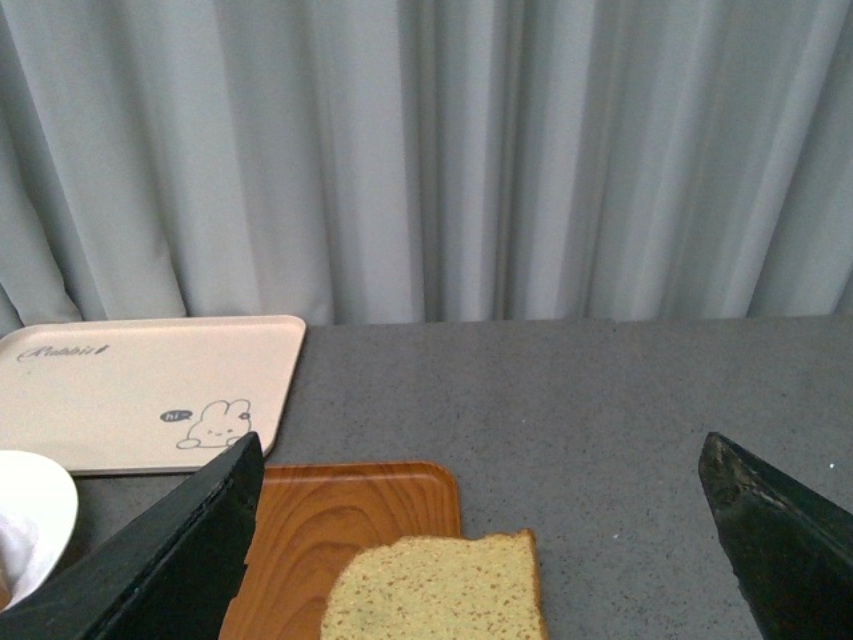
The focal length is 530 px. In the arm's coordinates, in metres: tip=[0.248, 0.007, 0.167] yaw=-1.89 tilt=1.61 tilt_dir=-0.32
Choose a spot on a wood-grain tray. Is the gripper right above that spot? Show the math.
Wood-grain tray: at (361, 522)
Where the gripper would land: below the picture
Offset right in the picture ≈ -0.069 m
Offset up in the picture ≈ 0.232 m
Picture right, in the arm's axes = (cos(yaw), sin(yaw)) = (cos(-1.89), sin(-1.89)) = (-0.314, -0.949)
Picture up, in the arm's axes = (-sin(yaw), cos(yaw)) = (0.949, -0.314)
Move = offset right × picture right + offset up × picture up = -0.069 × (-0.314, -0.949) + 0.232 × (0.949, -0.314) = (0.242, -0.007) m
Target = tip + move = (0.248, 0.007) + (0.242, -0.007) = (0.490, 0.000) m
Length of the move = √(0.242² + (-0.007)²) = 0.242 m
Lined up (within 0.02 m)? 0.242 ≥ 0.02, so no
